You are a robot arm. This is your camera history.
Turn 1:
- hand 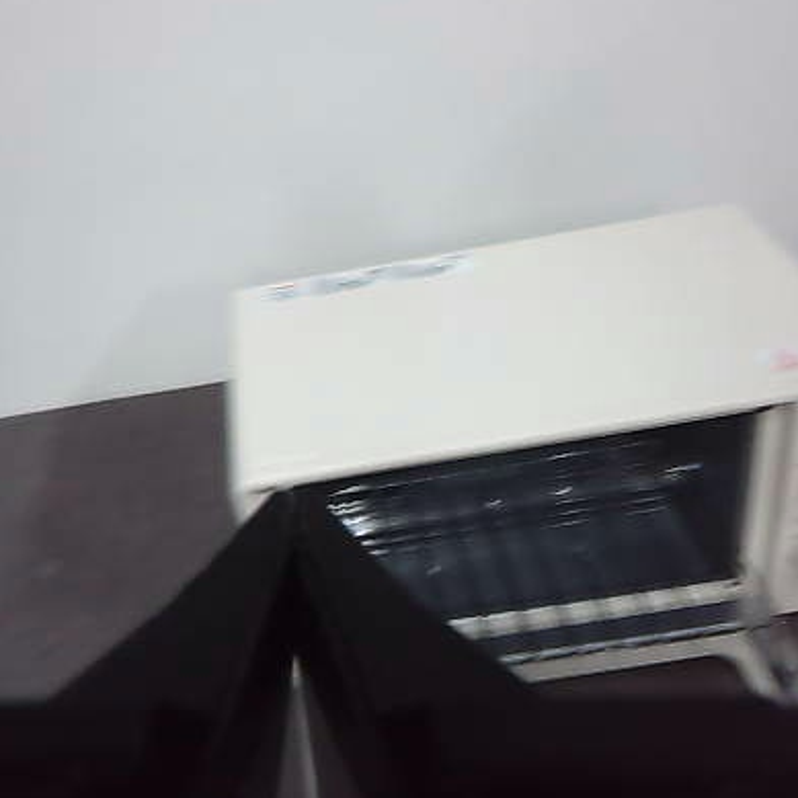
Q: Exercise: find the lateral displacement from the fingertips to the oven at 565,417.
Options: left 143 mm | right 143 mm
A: right 143 mm
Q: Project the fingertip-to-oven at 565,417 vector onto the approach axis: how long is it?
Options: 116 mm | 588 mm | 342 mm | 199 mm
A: 342 mm
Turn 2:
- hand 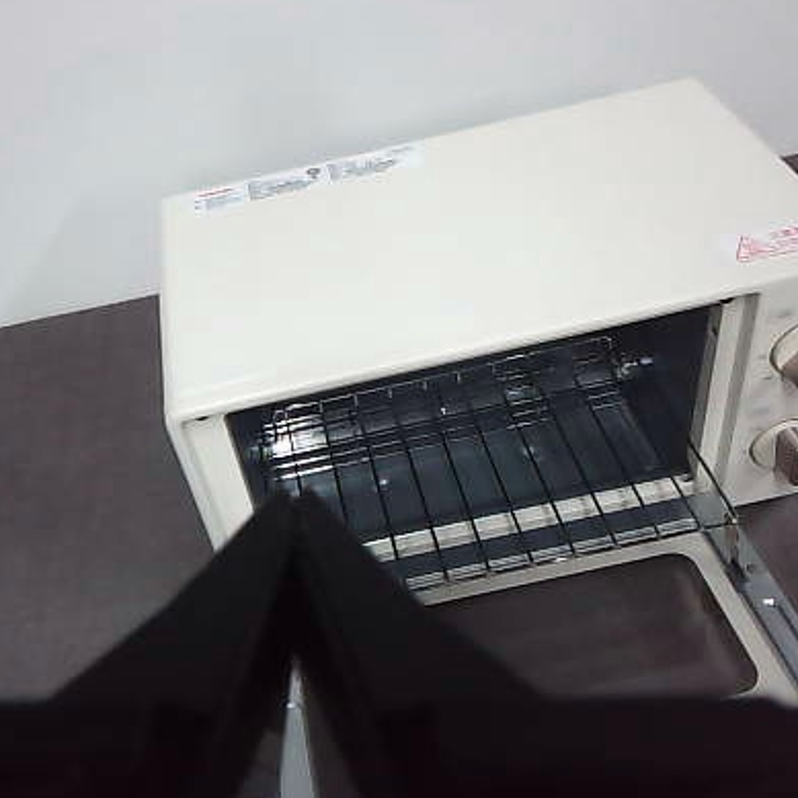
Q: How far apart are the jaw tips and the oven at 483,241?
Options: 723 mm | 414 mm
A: 414 mm
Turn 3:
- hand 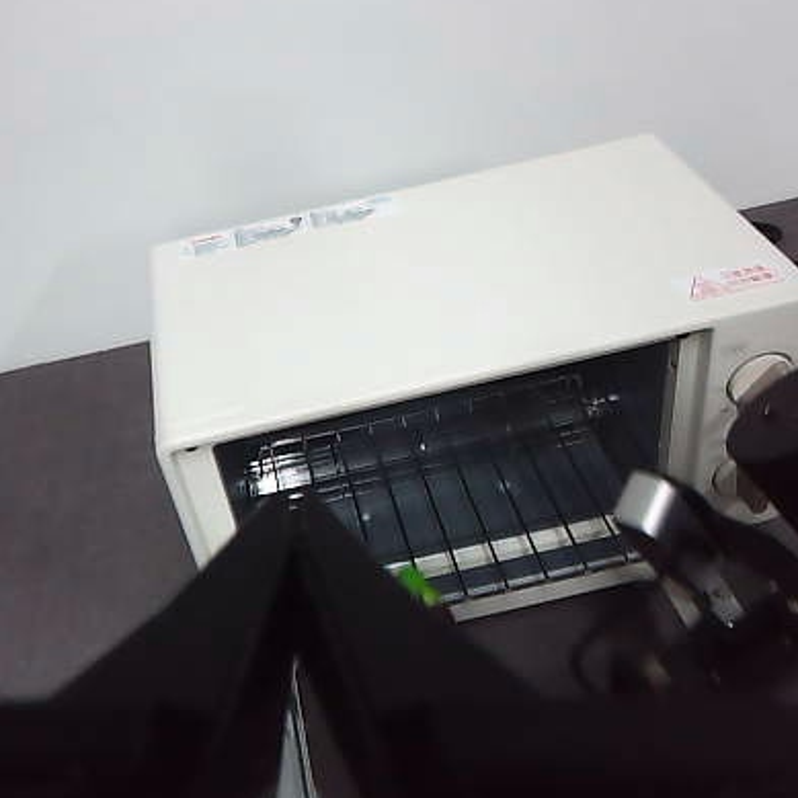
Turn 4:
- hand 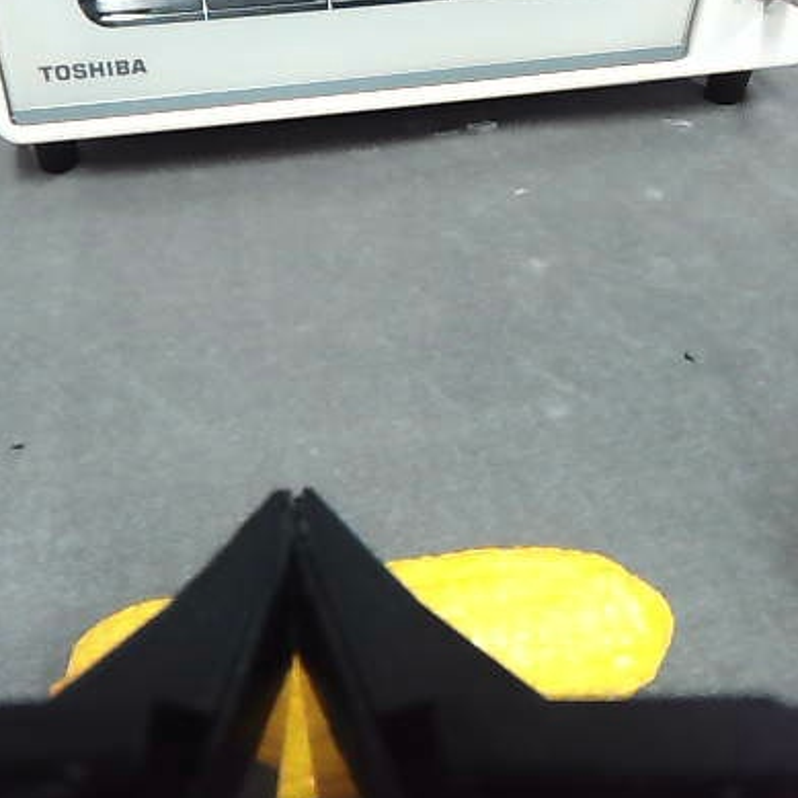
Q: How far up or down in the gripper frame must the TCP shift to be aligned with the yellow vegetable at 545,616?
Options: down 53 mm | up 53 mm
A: down 53 mm
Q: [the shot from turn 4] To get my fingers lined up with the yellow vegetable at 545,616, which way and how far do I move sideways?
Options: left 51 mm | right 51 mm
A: right 51 mm
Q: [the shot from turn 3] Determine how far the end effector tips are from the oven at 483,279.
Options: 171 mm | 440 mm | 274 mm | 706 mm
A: 440 mm
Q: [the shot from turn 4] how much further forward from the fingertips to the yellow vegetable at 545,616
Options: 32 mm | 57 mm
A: 57 mm
